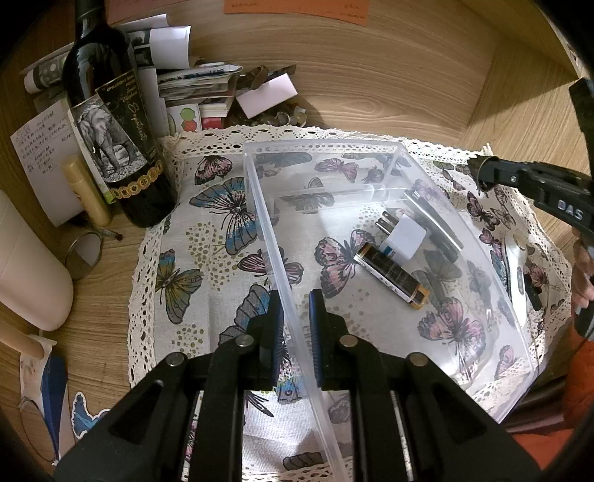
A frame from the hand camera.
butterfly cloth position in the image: (186, 278)
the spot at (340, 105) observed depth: 339 millimeters
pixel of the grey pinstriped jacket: not in this picture
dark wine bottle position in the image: (123, 148)
